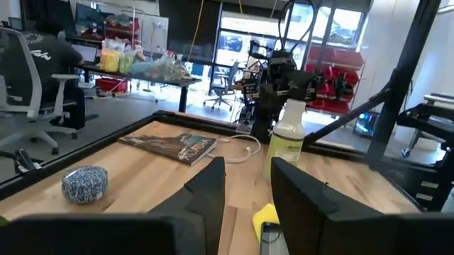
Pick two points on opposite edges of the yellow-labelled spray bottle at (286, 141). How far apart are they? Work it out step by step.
True size ≈ 6.6 cm
Endpoints: (271, 137), (301, 145)
Size in pixels = sqrt((301 - 271)^2 + (145 - 137)^2) = 31 px
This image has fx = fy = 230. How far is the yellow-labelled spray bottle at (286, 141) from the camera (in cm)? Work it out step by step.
Distance from the camera = focal length * true size / size in pixels = 230 * 6.6 / 31 = 49.0 cm
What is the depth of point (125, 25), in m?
3.58
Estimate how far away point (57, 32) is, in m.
1.87
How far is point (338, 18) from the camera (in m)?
3.44
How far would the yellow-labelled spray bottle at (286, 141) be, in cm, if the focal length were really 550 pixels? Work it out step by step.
Distance from the camera = focal length * true size / size in pixels = 550 * 6.6 / 31 = 117.1 cm
